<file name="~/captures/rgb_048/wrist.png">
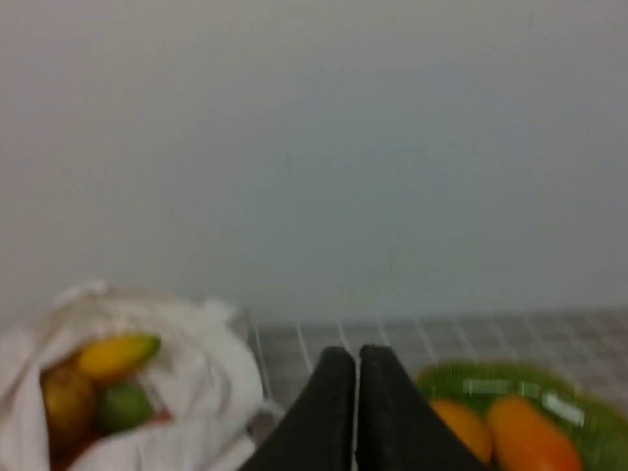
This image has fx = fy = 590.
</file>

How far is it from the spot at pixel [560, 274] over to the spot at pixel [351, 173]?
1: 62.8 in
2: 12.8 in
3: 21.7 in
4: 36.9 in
2
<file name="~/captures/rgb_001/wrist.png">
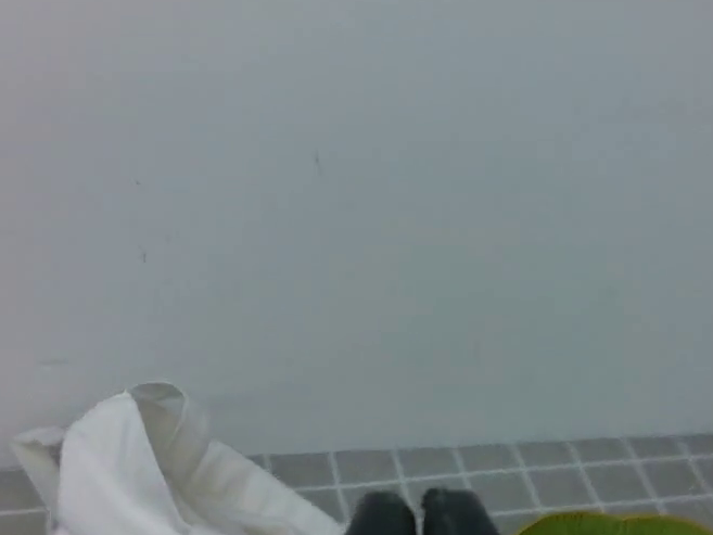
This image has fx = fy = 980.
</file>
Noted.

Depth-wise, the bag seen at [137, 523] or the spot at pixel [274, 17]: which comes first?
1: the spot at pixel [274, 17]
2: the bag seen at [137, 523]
2
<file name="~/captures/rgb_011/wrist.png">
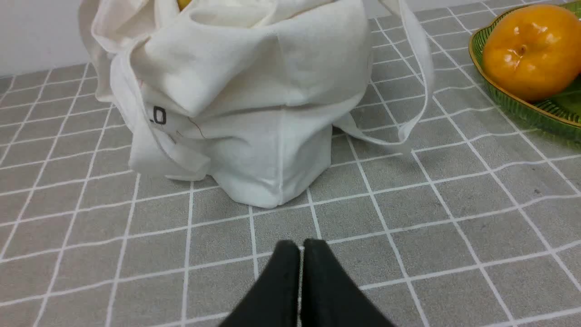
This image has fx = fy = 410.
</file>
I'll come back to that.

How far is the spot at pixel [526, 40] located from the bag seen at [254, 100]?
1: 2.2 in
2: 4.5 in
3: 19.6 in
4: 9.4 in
4
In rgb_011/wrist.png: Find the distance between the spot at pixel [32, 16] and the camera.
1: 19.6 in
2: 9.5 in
1
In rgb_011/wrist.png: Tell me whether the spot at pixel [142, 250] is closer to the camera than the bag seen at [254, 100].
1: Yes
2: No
2
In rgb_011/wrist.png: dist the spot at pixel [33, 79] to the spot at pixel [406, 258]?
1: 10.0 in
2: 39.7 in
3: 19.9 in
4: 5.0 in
3
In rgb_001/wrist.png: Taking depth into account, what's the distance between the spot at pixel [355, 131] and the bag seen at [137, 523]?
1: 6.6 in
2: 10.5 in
2
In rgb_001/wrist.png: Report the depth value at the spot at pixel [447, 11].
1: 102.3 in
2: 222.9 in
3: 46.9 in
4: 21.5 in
4
